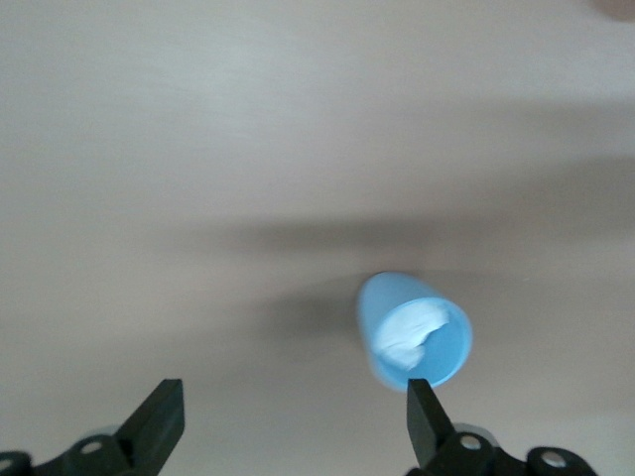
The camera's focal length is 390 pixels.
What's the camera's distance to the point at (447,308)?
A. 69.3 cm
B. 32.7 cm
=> B
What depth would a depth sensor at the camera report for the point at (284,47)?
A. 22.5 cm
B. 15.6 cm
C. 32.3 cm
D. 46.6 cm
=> C
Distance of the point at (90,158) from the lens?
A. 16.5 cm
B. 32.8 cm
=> B
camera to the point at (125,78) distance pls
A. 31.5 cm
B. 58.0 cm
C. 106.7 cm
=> A
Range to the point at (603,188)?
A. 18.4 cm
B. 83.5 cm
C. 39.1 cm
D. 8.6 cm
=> C
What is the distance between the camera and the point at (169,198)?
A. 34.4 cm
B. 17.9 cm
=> A
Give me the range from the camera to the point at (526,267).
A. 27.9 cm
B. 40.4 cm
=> B
